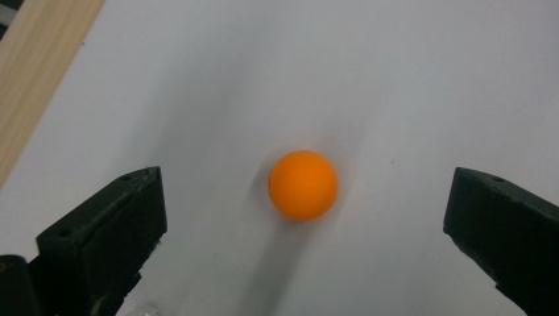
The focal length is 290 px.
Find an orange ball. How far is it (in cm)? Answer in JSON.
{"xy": [303, 183], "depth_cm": 15.2}
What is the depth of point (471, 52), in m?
0.190
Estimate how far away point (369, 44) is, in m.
0.198
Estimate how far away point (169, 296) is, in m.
0.187
